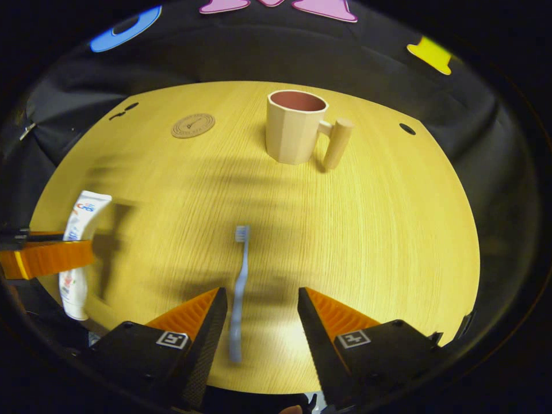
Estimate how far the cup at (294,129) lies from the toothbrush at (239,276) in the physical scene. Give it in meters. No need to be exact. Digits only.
0.20
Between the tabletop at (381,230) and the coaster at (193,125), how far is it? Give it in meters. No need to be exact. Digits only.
0.38
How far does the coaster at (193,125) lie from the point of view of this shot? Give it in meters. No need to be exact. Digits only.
0.30
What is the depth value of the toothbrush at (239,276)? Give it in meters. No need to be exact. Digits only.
0.17
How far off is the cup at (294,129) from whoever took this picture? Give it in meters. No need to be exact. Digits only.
0.20
